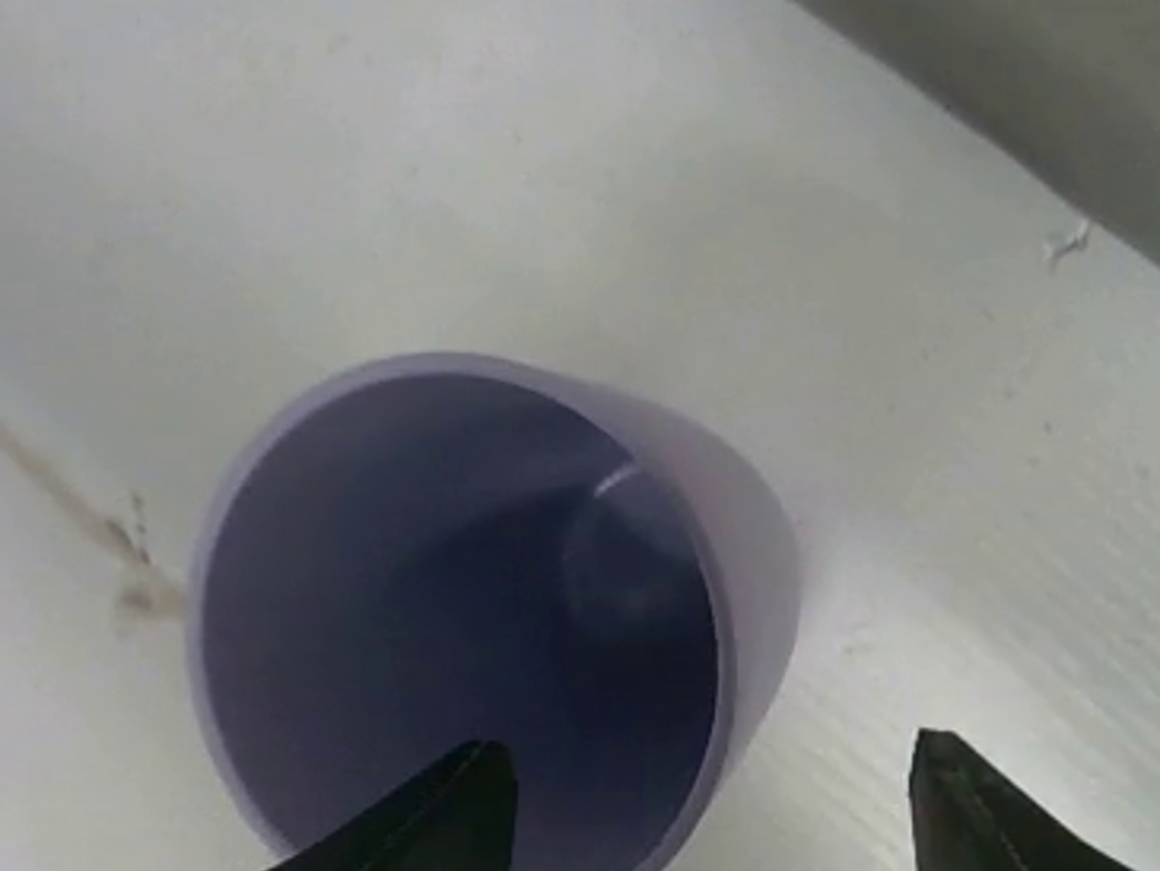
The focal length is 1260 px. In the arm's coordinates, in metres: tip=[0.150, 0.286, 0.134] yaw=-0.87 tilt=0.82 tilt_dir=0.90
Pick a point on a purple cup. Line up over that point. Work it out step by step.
Purple cup: at (494, 618)
Where the gripper would land: (729, 743)
Offset right in the picture: about -0.060 m
Offset up in the picture: about 0.009 m
Picture right, in the arm's axes = (cos(yaw), sin(yaw)) = (cos(-0.87), sin(-0.87)) = (0.645, -0.764)
Picture up, in the arm's axes = (-sin(yaw), cos(yaw)) = (0.764, 0.645)
Move = offset right * picture right + offset up * picture up = -0.060 * (0.645, -0.764) + 0.009 * (0.764, 0.645) = (-0.032, 0.052) m
Goal = tip + move = (0.150, 0.286) + (-0.032, 0.052) = (0.118, 0.338) m
Distance to move = sqrt((-0.032)^2 + 0.052^2) = 0.061 m
Lined up to begin with (within 0.02 m)? 0.061 >= 0.02, so no
